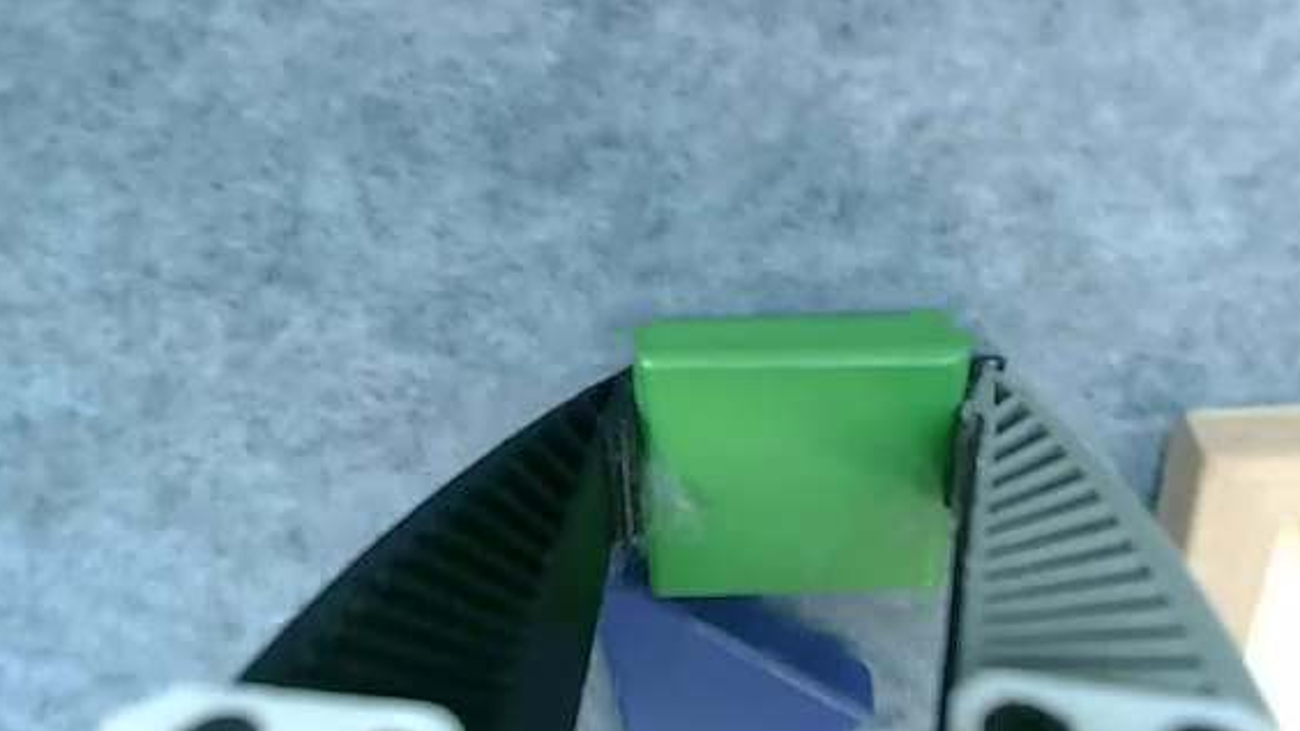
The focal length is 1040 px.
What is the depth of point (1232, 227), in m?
0.11
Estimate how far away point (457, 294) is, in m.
0.12
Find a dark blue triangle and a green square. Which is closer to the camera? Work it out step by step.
Dark blue triangle: at (731, 692), depth ~ 13.6 cm
Green square: at (794, 432), depth ~ 11.3 cm
Compare the depths: 11.3 < 13.6
Closer: green square
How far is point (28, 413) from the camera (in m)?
0.13
